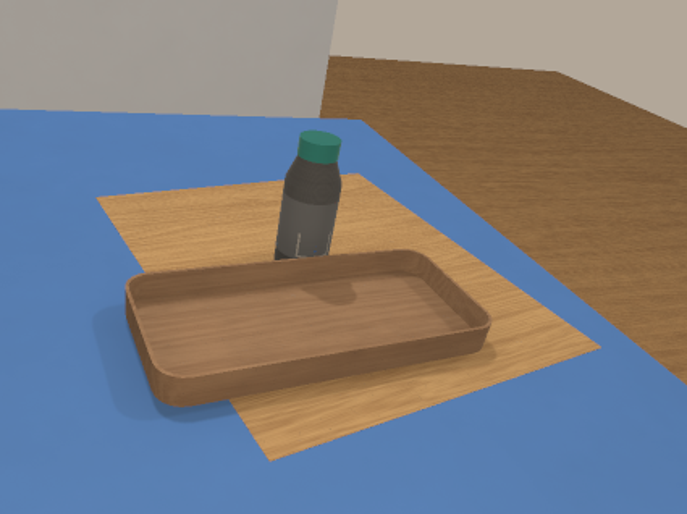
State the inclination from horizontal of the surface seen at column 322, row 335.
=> 0 degrees
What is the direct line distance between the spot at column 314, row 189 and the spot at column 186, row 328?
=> 5.2 in
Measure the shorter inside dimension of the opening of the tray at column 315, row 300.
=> 4.1 in
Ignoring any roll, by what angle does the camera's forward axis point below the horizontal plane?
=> 28 degrees
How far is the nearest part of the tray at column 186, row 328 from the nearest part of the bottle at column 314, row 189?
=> 0.2 in
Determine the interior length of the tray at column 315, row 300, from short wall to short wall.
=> 9.1 in
